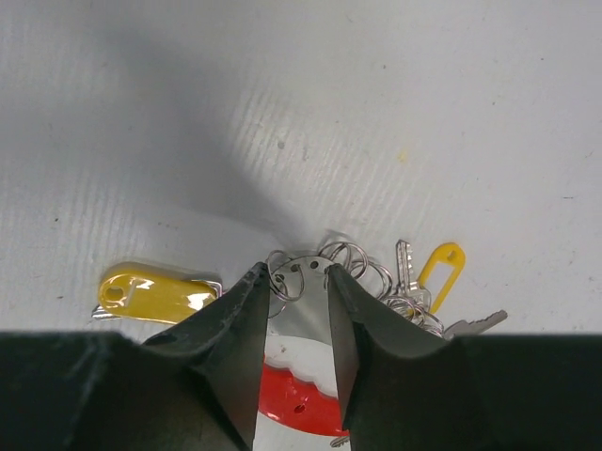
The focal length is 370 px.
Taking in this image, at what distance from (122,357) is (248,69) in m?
0.12

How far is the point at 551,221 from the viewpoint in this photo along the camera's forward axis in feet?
0.75

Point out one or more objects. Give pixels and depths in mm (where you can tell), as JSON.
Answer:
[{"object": "yellow tag", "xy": [440, 267], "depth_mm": 211}, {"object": "keyring", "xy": [285, 280]}]

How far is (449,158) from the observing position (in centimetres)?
18.2

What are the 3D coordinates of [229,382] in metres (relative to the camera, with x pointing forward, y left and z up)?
(0.070, 0.014, -0.030)

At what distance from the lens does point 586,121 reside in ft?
0.67

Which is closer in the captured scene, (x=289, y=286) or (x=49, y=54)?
(x=49, y=54)

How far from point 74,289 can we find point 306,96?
12.0 cm

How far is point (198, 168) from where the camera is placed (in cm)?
14.2

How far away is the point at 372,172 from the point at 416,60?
0.05m

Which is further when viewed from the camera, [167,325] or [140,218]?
[167,325]

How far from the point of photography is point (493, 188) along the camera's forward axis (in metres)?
0.20

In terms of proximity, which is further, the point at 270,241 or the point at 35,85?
the point at 270,241

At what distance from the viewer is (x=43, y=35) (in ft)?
0.36

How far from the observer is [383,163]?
170mm

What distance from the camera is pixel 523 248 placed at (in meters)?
0.23

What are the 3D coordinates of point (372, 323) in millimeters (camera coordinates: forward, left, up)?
(86, -16, -22)

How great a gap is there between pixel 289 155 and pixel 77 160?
7.8 cm
